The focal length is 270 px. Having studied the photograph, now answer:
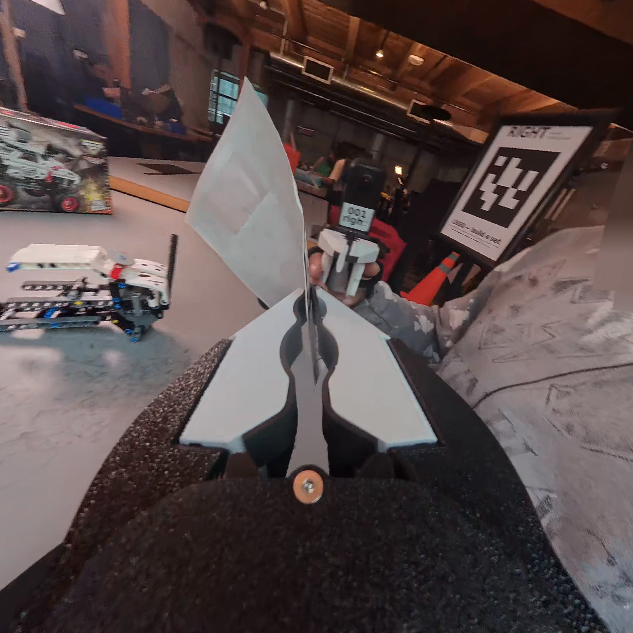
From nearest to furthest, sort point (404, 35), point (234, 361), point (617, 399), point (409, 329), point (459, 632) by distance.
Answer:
1. point (459, 632)
2. point (234, 361)
3. point (617, 399)
4. point (409, 329)
5. point (404, 35)

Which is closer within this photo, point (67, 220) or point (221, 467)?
point (221, 467)

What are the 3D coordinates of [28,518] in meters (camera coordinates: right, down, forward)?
(-0.168, 0.118, 0.155)

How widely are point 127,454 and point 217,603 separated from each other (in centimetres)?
3.8

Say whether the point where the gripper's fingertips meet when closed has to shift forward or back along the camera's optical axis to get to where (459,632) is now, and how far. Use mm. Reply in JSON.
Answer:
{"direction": "back", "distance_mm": 116}

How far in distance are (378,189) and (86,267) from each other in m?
0.315

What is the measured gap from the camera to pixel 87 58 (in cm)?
300.5

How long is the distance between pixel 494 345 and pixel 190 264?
1.578ft

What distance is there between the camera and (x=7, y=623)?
11.4cm

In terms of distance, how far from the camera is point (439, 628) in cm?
3.7

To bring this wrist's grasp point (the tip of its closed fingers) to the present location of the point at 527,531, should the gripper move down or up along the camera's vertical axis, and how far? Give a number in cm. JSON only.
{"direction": "down", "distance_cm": 5.4}

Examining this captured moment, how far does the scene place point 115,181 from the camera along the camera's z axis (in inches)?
27.48

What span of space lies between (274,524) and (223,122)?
6007mm

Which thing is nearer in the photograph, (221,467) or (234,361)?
(221,467)

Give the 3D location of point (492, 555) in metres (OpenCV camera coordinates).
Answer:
(0.029, 0.039, 0.043)

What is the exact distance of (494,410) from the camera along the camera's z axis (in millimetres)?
216

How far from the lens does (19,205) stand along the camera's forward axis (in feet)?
1.482

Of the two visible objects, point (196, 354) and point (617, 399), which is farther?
point (196, 354)

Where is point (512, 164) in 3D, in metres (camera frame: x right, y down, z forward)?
(0.436, -0.338, 0.591)

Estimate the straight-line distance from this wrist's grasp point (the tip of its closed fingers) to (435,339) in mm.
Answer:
363

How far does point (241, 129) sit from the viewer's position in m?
0.107

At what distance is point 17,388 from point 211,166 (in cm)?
25.0

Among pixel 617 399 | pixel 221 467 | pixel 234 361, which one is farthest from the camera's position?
pixel 617 399

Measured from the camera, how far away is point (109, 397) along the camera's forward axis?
23.0 centimetres

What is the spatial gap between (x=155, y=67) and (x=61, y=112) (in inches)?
73.03

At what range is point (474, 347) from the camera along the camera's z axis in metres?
0.285

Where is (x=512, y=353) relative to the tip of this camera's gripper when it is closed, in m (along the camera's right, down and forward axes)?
(0.176, 0.048, 0.086)
